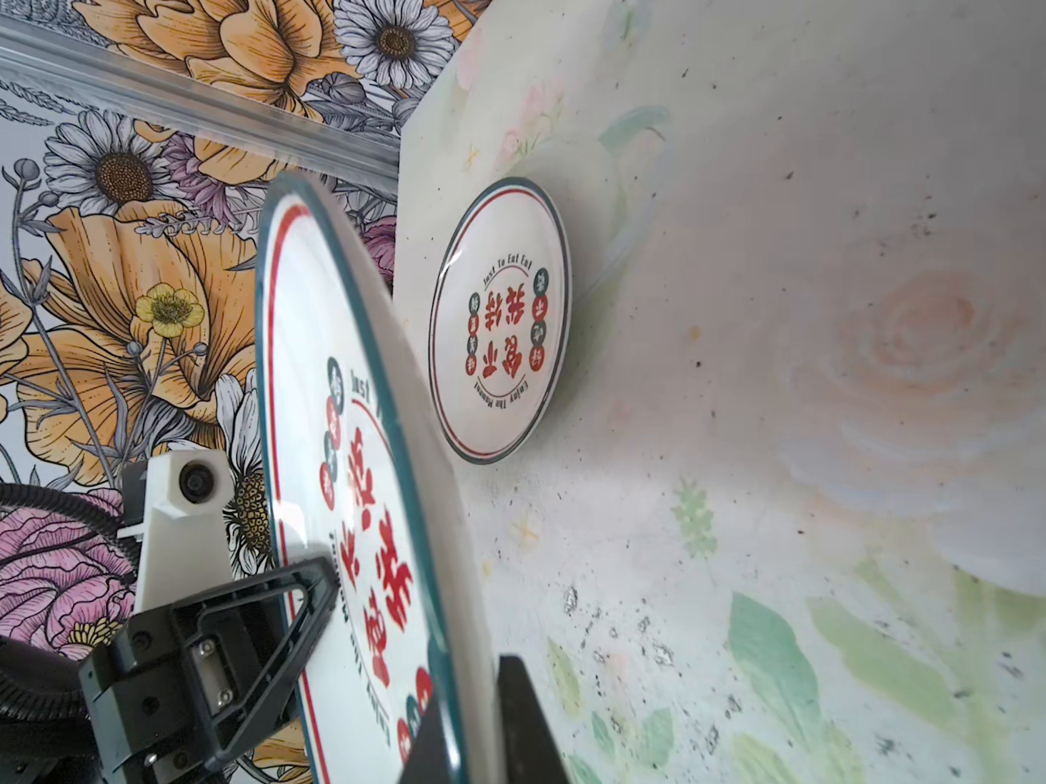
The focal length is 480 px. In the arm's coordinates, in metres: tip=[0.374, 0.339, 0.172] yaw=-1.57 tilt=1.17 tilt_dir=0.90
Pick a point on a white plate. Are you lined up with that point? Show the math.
White plate: at (500, 303)
Spot straight below the gripper: (863, 592)
Error right in the image ≈ -0.225 m
Error up in the image ≈ 0.169 m
Image right, in the arm's axes = (cos(yaw), sin(yaw)) = (cos(-1.57), sin(-1.57)) = (0.001, -1.000)
Image up, in the arm's axes = (-sin(yaw), cos(yaw)) = (1.000, 0.001)
Move = error right · image right + error up · image up = -0.225 · (0.001, -1.000) + 0.169 · (1.000, 0.001) = (0.169, 0.225) m
Target = tip + move = (0.374, 0.339) + (0.169, 0.225) = (0.543, 0.564) m
Length of the move = √(0.169² + 0.225²) = 0.281 m
Lined up (within 0.02 m)? 0.281 ≥ 0.02, so no
